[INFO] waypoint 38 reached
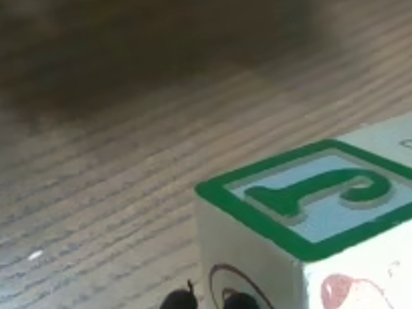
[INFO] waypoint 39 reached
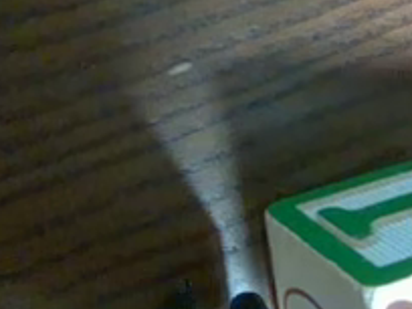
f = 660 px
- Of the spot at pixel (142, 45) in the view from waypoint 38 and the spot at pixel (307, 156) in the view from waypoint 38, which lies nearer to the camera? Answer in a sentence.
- The spot at pixel (307, 156) in the view from waypoint 38 is closest.
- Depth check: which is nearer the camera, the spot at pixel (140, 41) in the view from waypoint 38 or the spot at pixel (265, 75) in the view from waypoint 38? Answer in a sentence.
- The spot at pixel (140, 41) in the view from waypoint 38 is closer.
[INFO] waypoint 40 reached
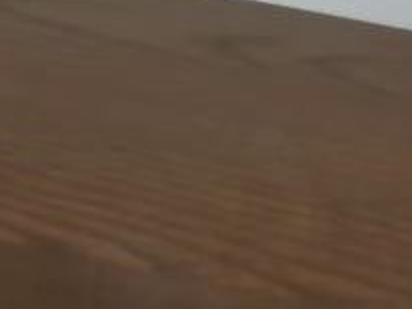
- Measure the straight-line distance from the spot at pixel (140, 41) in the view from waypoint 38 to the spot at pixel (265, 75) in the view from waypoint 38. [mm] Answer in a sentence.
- That's roughly 40 mm.
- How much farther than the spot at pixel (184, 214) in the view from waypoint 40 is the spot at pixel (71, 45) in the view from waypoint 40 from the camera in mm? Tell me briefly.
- 127 mm behind.
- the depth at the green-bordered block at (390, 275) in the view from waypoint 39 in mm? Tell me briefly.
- Somewhere near 79 mm.
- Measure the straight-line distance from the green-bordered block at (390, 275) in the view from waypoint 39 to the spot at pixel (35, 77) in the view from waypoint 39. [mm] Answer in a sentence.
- That's roughly 51 mm.
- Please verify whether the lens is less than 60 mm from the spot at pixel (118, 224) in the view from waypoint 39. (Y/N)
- N.
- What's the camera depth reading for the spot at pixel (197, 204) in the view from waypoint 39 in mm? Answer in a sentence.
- The spot at pixel (197, 204) in the view from waypoint 39 sits about 98 mm away.
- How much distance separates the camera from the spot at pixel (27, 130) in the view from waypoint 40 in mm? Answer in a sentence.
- The depth is 399 mm.
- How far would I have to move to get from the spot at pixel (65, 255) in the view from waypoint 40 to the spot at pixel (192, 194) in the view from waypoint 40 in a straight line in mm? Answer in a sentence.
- My estimate is 83 mm.
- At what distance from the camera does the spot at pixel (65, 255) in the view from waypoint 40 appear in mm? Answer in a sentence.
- The depth is 326 mm.
